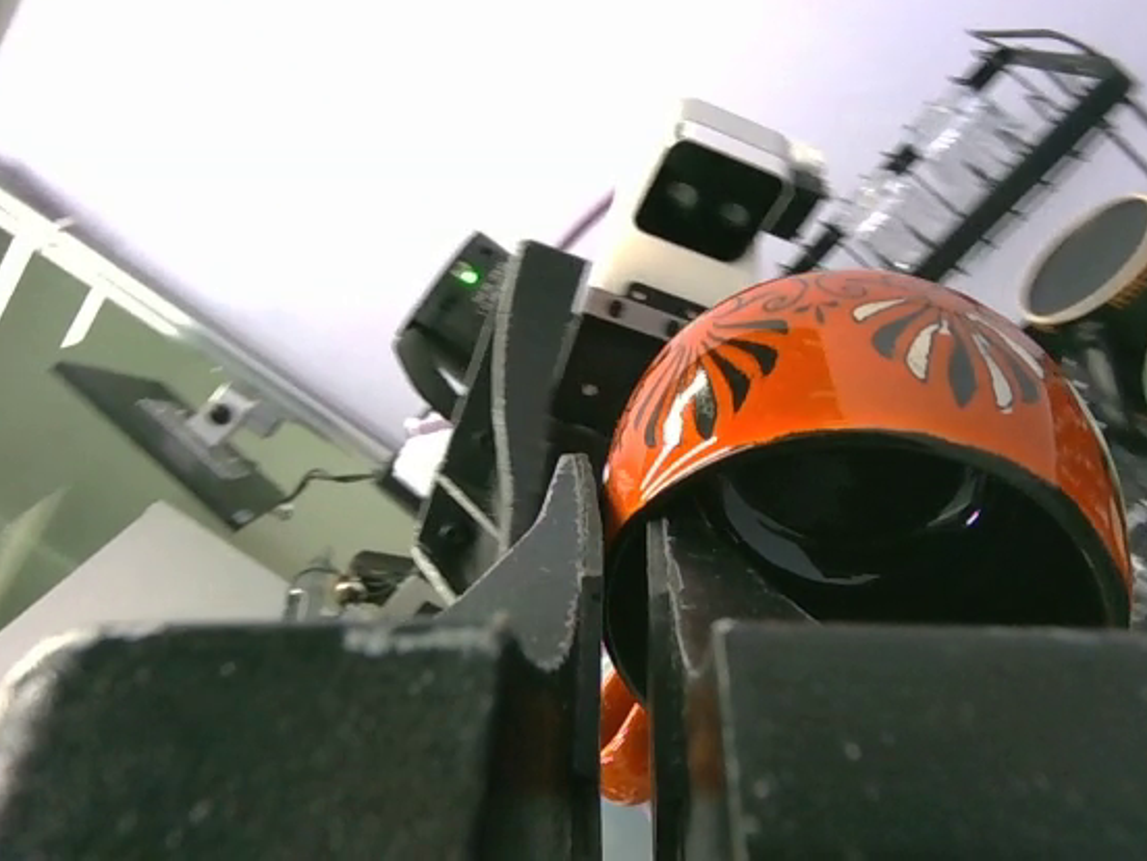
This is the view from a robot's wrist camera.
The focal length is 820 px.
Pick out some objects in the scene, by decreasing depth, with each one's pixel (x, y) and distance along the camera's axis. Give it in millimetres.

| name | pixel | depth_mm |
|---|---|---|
| black monitor | [161, 423] | 790 |
| clear drinking glass | [894, 225] | 485 |
| clear drinking glass | [965, 142] | 476 |

